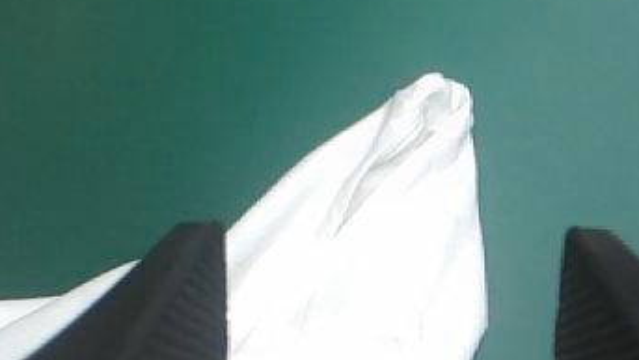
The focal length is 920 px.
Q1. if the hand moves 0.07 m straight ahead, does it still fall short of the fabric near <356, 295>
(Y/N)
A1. Y

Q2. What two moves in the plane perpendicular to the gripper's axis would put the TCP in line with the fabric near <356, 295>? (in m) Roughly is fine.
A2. left: 0.01, down: 0.11

